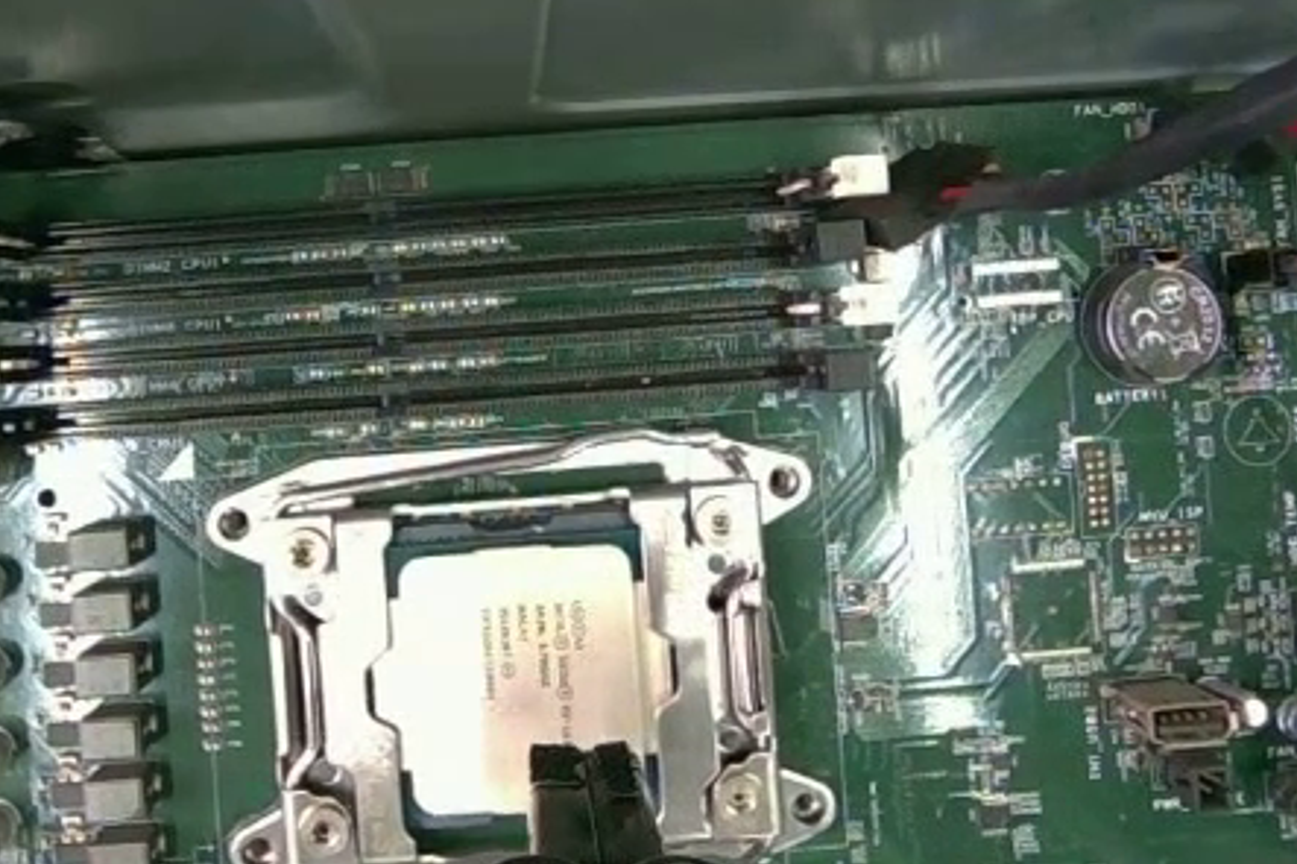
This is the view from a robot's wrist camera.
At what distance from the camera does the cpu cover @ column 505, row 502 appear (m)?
The depth is 0.191 m.

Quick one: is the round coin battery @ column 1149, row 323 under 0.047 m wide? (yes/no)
Yes.

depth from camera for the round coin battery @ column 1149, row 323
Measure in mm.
I'd estimate 196 mm.

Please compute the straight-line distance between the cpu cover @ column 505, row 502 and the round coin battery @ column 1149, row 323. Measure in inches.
Looks like 4.5 in.

